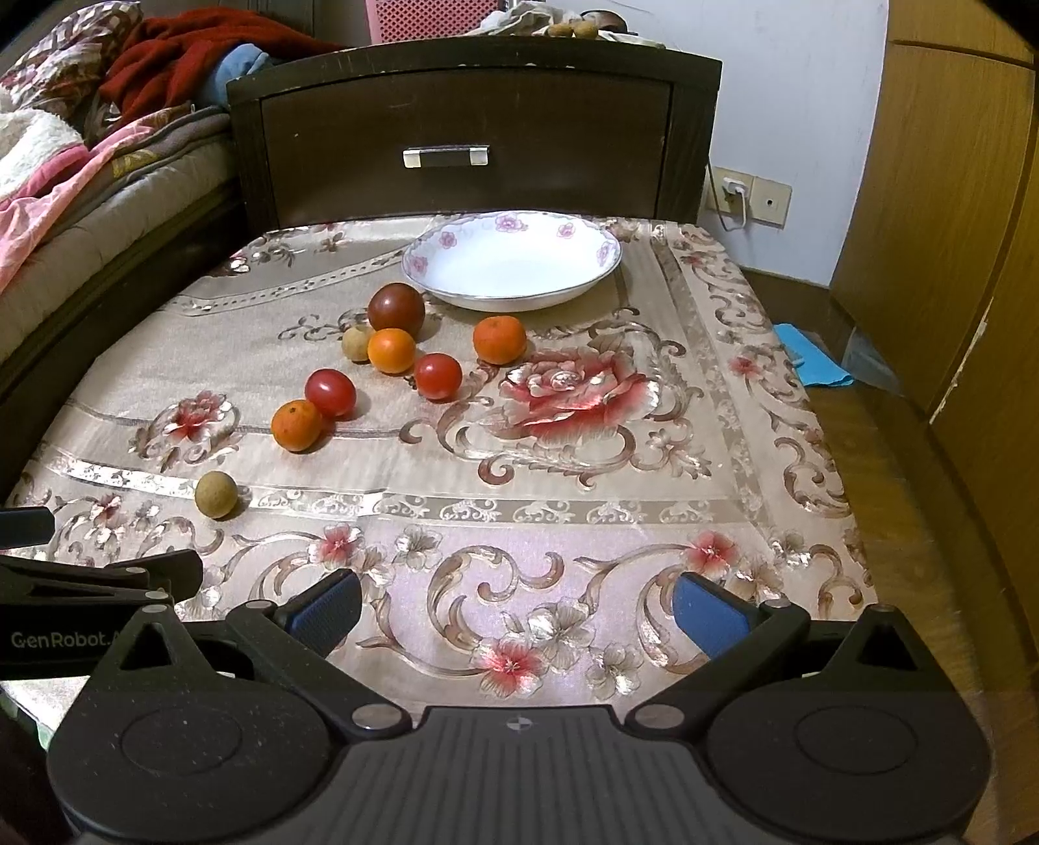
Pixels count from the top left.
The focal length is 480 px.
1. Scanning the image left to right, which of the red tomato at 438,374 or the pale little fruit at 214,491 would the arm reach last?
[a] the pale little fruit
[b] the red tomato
b
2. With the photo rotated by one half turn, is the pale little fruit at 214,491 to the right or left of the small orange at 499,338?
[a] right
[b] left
a
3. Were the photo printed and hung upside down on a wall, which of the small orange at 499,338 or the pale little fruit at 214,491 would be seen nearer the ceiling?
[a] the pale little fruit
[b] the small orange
a
